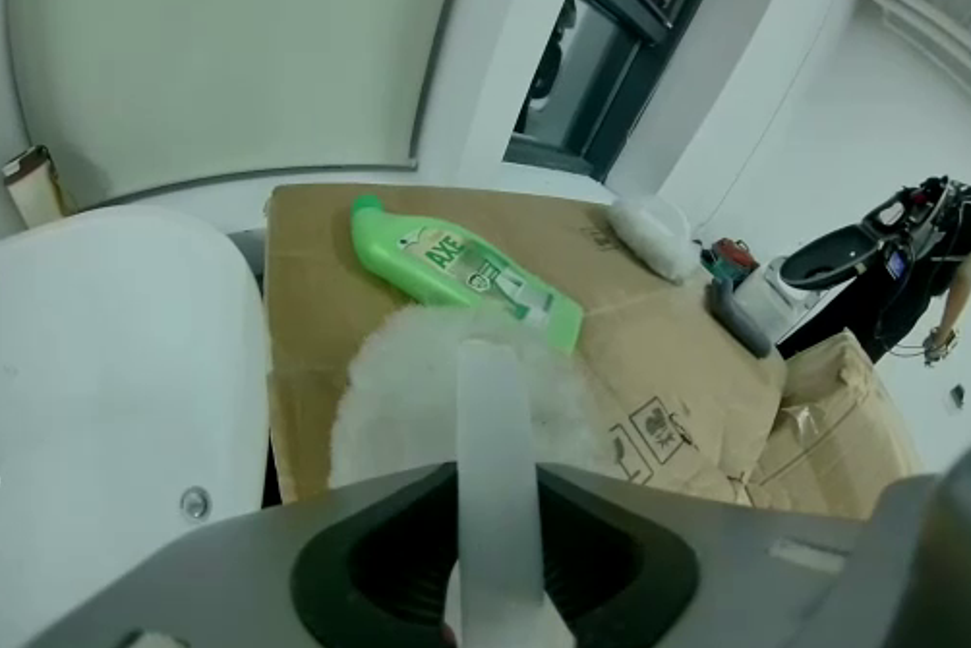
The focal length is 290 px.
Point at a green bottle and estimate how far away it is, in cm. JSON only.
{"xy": [463, 275], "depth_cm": 23.1}
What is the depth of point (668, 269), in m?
0.41
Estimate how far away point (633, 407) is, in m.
0.24
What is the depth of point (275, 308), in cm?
18.2
